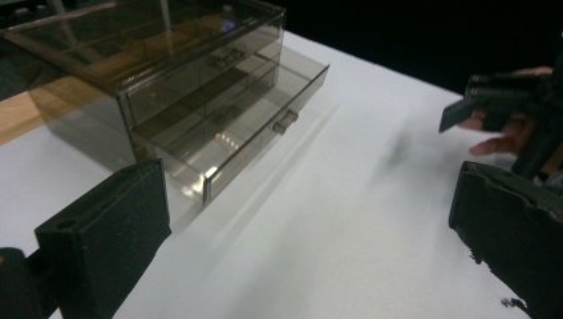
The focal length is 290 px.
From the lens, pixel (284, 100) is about 39 centimetres away.
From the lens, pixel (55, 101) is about 24 centimetres away.
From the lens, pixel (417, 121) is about 40 centimetres away.
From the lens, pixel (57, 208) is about 24 centimetres away.
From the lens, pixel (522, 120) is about 30 centimetres away.
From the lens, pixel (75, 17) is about 25 centimetres away.
